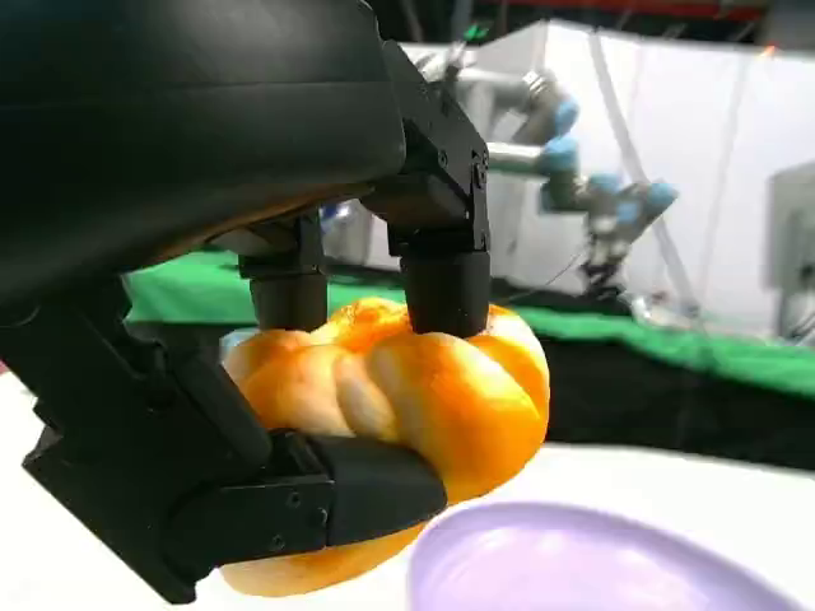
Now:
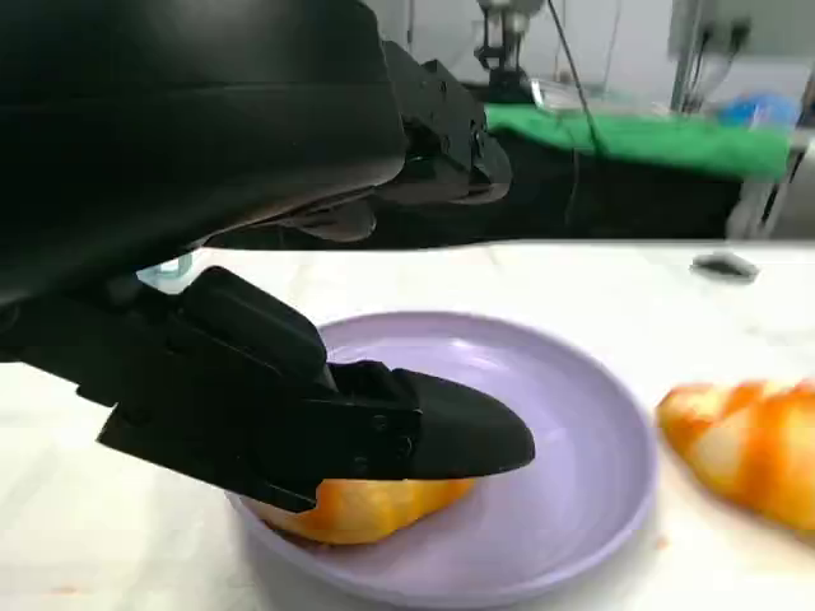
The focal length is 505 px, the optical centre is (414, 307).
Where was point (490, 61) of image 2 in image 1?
[592, 276]
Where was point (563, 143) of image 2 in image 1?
[672, 358]
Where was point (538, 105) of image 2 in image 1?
[638, 318]
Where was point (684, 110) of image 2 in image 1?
[791, 340]
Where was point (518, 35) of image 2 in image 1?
[620, 257]
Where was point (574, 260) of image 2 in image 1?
[699, 477]
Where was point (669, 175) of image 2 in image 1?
[788, 402]
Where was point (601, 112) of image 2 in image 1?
[707, 333]
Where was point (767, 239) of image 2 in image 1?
out of view
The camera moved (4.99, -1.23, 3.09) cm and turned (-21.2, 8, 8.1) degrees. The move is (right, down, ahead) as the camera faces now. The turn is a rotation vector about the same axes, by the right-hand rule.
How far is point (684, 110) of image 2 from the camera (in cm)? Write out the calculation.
Match in image 1: (791, 340)
Lens distortion: small
Corrected for the turn = (791, 340) rotated by (21.2, -8, -8.1) degrees = (698, 105)
Parallax in x = 698 - 684 = 14 px
Pixels from centre = 698 - 414 = 284 px
Depth = (focal length * move right - pixels from centre * move ahead) / parallax = (505 * 4.99 - 284 * 3.09) / 14 = (2519.95 - 877.56) / 14 = 1642.39 / 14 = 117.3 cm
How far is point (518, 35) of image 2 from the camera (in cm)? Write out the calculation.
Match in image 1: (620, 257)
Lens distortion: small
Corrected for the turn = (620, 257) rotated by (21.2, -8, -8.1) degrees = (537, 32)
Parallax in x = 537 - 518 = 19 px
Pixels from centre = 537 - 414 = 123 px
Depth = (focal length * move right - pixels from centre * move ahead) / parallax = (505 * 4.99 - 123 * 3.09) / 19 = (2519.95 - 380.07) / 19 = 2139.88 / 19 = 112.6 cm
